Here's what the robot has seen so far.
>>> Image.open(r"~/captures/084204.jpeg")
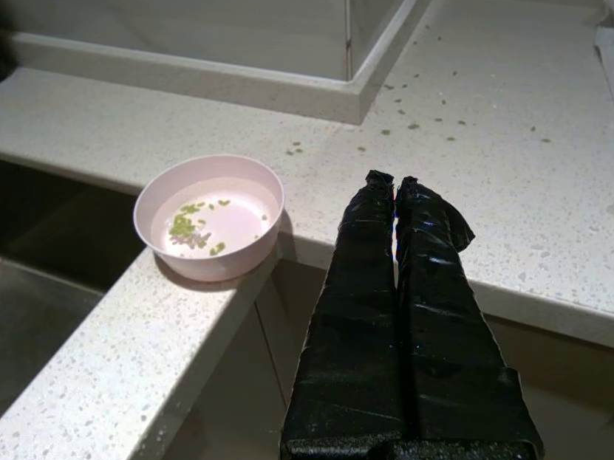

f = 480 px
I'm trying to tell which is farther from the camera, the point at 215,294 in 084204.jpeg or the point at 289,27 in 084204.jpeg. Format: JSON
{"estimate": "point at 289,27 in 084204.jpeg"}

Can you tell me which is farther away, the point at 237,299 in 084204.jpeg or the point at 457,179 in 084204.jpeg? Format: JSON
{"estimate": "point at 457,179 in 084204.jpeg"}

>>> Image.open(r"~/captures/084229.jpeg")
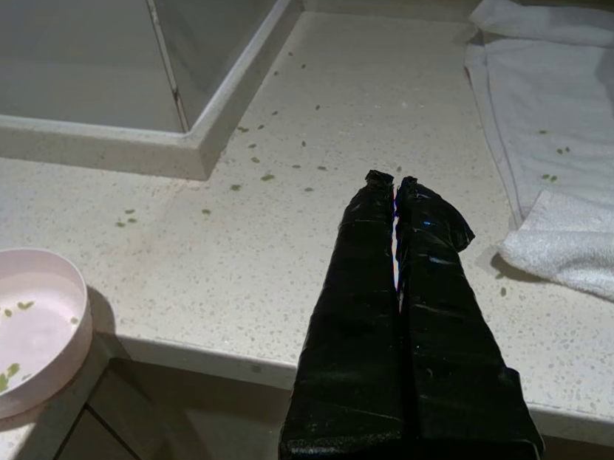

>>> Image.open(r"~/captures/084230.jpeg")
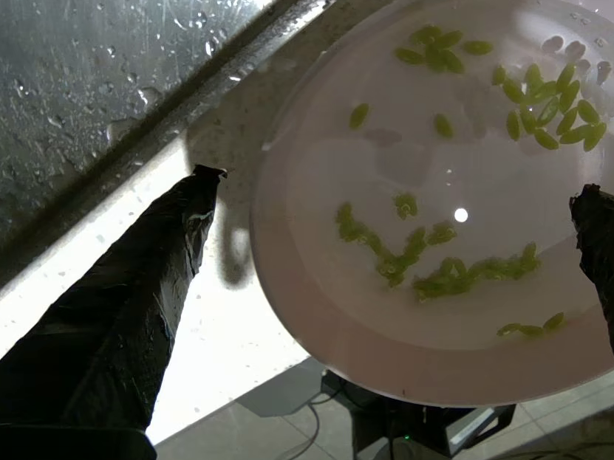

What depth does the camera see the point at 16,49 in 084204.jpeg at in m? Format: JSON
{"estimate_m": 0.671}

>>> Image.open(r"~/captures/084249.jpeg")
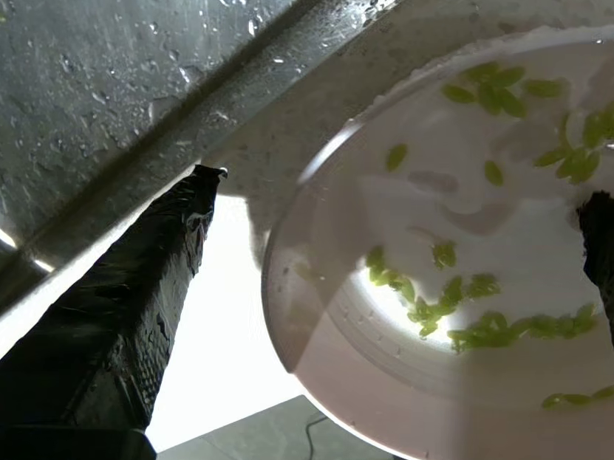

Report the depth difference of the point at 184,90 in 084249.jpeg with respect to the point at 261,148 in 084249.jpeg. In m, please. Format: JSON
{"estimate_m": 0.216}

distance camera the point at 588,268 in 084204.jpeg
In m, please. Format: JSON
{"estimate_m": 0.381}

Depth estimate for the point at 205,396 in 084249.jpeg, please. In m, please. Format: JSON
{"estimate_m": 0.222}

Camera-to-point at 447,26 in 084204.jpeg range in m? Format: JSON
{"estimate_m": 0.701}

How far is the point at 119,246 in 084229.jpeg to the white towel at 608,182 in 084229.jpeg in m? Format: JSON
{"estimate_m": 0.457}

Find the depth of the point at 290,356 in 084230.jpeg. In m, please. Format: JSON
{"estimate_m": 0.212}

